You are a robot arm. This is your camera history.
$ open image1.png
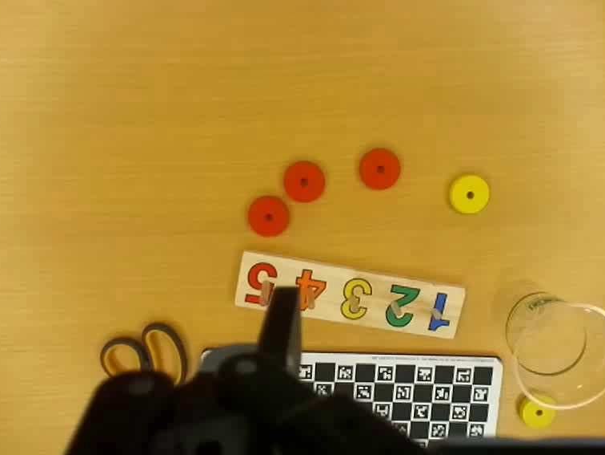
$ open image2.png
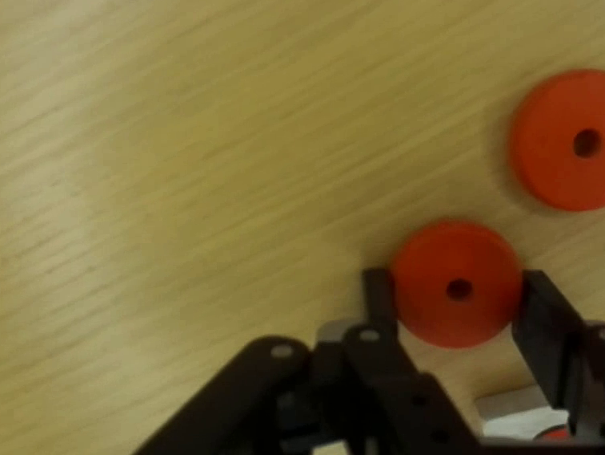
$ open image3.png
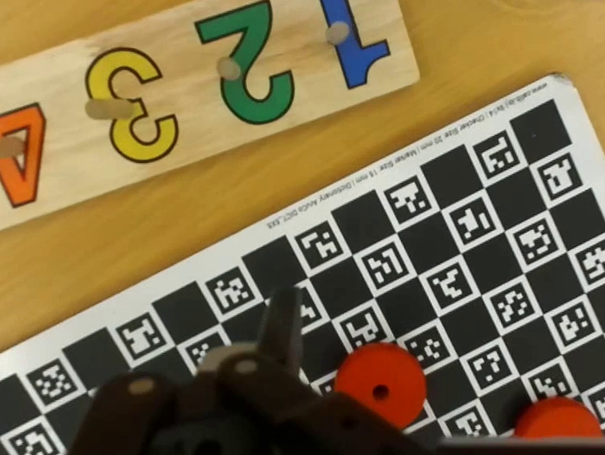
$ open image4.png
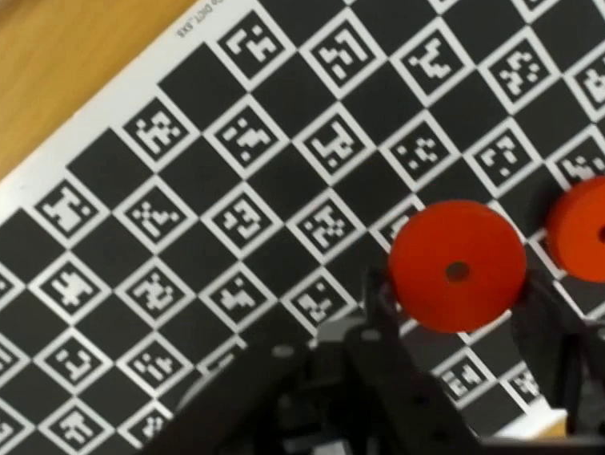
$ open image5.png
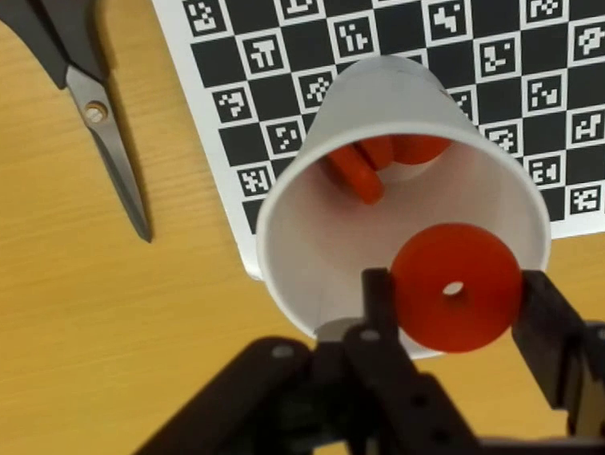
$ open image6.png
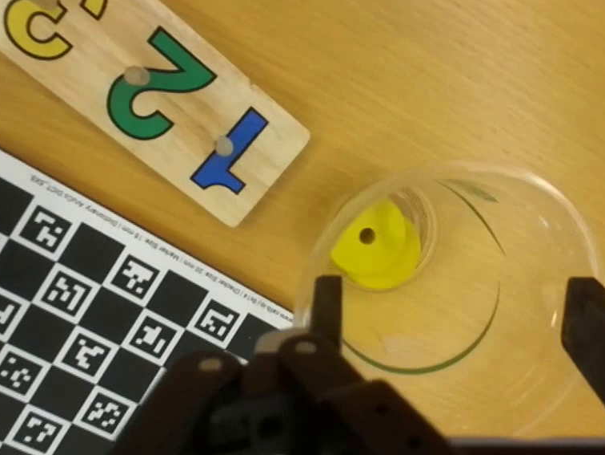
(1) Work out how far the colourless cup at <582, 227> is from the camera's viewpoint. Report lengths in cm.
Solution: The depth of the colourless cup at <582, 227> is 29 cm.
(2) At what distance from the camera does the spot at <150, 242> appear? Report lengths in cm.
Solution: The camera is separated from the spot at <150, 242> by 26 cm.
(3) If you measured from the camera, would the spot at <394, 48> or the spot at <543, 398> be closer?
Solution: In this photo, of the spot at <394, 48> and the spot at <543, 398>, the one closer to the camera is the spot at <394, 48>.
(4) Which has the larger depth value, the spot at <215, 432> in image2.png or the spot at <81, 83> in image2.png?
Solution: Looking at the spot at <215, 432> in image2.png and the spot at <81, 83> in image2.png, the one further back is the spot at <81, 83> in image2.png.
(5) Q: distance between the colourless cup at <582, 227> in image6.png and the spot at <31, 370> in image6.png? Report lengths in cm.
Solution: The spot at <31, 370> in image6.png lies at a distance from the colourless cup at <582, 227> in image6.png of about 26 cm.
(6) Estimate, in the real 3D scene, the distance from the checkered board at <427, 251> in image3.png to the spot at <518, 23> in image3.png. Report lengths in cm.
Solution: As the crow flies, the checkered board at <427, 251> in image3.png to the spot at <518, 23> in image3.png is 10 cm.
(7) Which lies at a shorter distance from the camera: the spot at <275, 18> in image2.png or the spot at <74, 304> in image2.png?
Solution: Between the spot at <275, 18> in image2.png and the spot at <74, 304> in image2.png, the one closer to the camera is the spot at <275, 18> in image2.png.
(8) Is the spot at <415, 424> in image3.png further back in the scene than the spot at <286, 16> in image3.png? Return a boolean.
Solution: True
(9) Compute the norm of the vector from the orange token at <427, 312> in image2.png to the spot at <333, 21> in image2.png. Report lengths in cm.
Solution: The real-world distance between the orange token at <427, 312> in image2.png and the spot at <333, 21> in image2.png is approximately 8 cm.
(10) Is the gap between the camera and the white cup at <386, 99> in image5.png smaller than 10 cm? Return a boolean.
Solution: False
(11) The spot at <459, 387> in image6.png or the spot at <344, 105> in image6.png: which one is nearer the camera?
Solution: Between the spot at <344, 105> in image6.png and the spot at <459, 387> in image6.png, the nearer to the camera turns out to be the spot at <344, 105> in image6.png.
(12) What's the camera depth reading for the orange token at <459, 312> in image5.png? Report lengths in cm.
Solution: Measured from the camera, the orange token at <459, 312> in image5.png is 16 cm away.
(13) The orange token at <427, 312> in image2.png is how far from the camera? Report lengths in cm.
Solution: The distance from the camera to the orange token at <427, 312> in image2.png is 16 cm.
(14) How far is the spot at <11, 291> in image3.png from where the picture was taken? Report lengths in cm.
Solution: Seen from the camera, the spot at <11, 291> in image3.png lies at a depth of 24 cm.
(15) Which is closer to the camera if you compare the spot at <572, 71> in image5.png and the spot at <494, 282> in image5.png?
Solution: Comparing the spot at <572, 71> in image5.png and the spot at <494, 282> in image5.png, the smaller distance from the camera belongs to the spot at <494, 282> in image5.png.
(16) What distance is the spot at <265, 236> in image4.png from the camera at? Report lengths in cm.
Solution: Seen from the camera, the spot at <265, 236> in image4.png lies at a depth of 20 cm.
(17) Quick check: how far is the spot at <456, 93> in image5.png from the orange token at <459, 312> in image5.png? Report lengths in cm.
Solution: Going straight from the spot at <456, 93> in image5.png to the orange token at <459, 312> in image5.png covers 13 cm.
